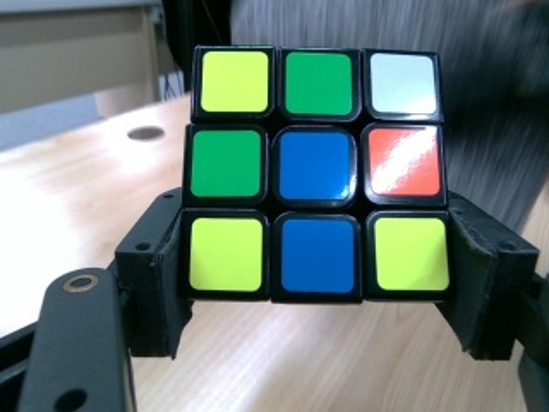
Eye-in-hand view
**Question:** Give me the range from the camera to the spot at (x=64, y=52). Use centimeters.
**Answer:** 148.1 cm.

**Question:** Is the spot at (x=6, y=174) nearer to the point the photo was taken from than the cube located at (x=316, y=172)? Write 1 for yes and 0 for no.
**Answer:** 0

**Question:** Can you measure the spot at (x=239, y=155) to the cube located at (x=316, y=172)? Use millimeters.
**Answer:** 17 mm.

